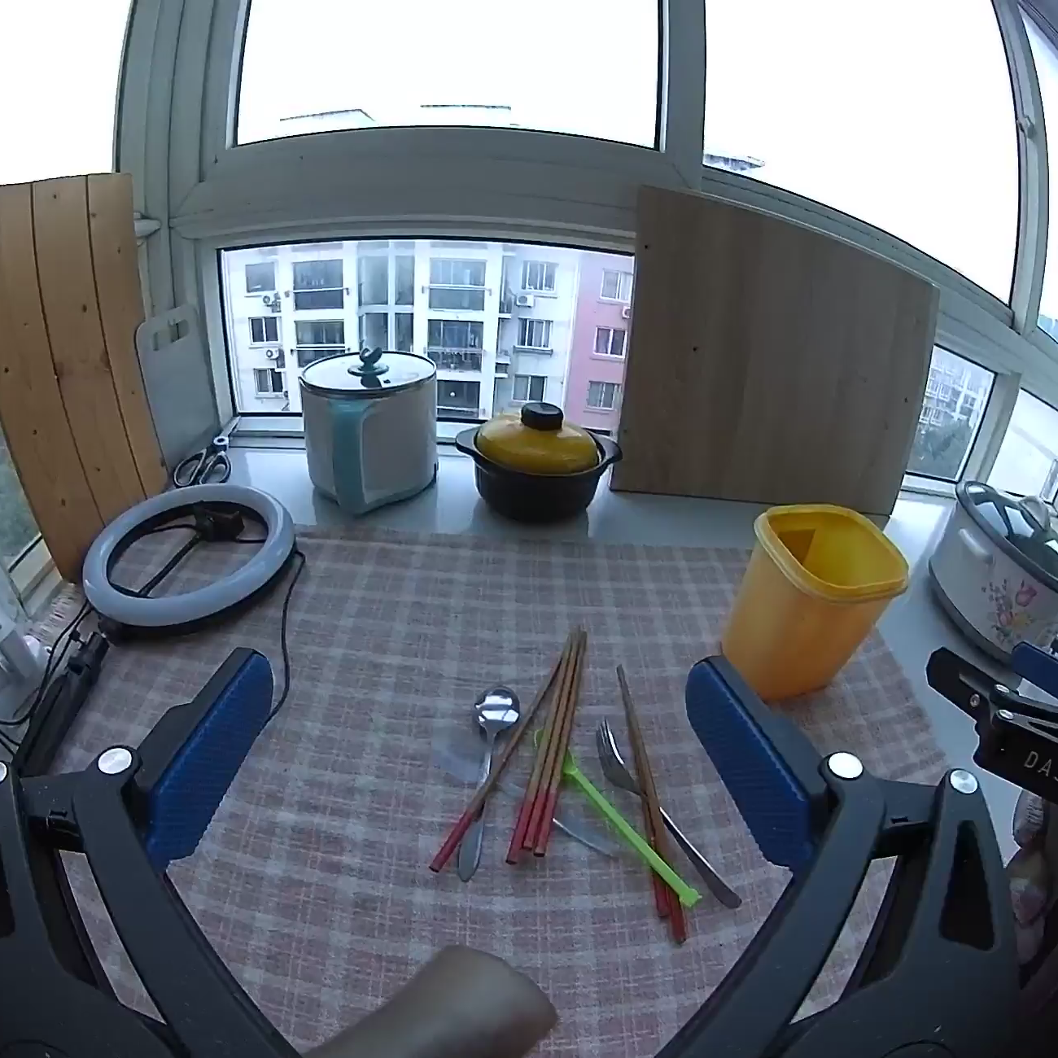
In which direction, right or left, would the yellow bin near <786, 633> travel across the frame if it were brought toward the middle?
left
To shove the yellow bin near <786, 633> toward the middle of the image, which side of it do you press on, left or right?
right
